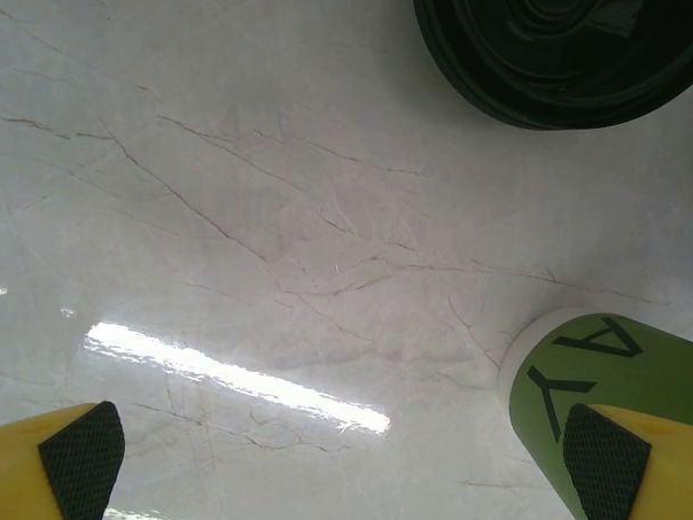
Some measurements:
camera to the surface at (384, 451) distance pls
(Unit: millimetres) 188 mm
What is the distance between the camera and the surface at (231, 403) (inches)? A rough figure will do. 7 in
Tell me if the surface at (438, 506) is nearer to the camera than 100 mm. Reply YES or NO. NO
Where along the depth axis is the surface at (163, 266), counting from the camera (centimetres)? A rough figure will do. 15 cm
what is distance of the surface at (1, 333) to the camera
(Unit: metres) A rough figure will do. 0.14 m
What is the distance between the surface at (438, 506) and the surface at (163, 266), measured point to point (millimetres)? 160 mm
